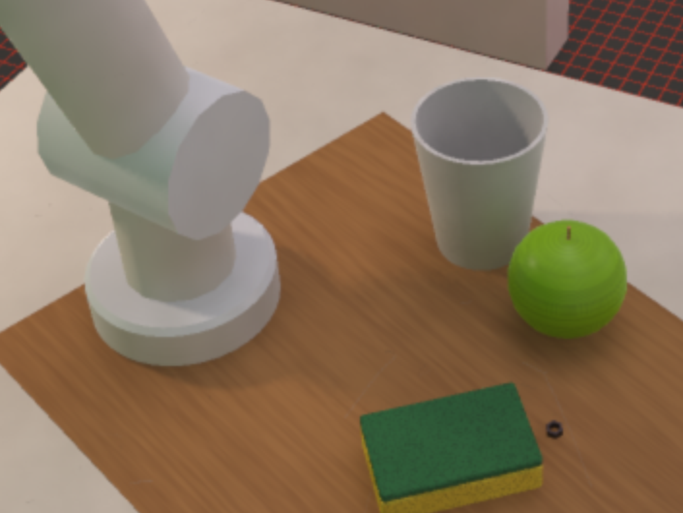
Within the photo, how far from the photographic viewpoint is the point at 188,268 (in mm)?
976

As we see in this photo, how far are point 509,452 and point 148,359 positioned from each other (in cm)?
24.6

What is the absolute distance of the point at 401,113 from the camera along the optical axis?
1.170 metres

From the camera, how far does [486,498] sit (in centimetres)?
90.3

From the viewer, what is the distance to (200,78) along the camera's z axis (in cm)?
91.8

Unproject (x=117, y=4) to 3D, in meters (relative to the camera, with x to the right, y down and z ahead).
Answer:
(-0.117, -0.132, 0.814)

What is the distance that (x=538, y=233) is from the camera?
0.968 meters

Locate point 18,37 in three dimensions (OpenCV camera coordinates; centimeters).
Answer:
(-16.7, -11.4, 81.3)

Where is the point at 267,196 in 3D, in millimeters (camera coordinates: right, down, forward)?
(-52, -43, 1112)

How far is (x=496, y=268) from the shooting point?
1.041 meters

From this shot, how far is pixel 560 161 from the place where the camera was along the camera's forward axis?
3.663 ft

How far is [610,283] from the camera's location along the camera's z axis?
0.949 metres

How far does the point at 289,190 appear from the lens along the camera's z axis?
3.657 ft
